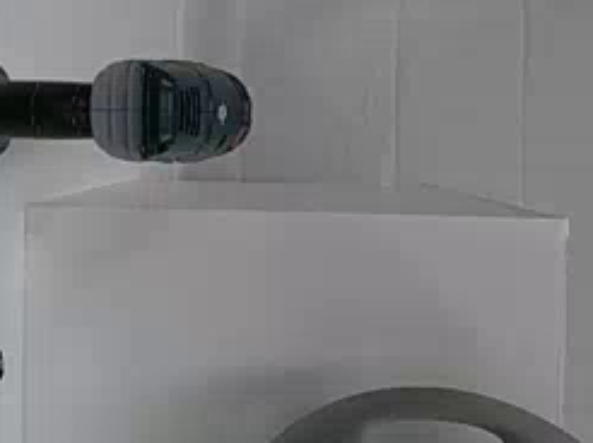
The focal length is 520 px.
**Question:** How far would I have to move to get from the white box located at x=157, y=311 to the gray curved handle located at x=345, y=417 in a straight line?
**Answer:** Around 0.155 m, point to point.

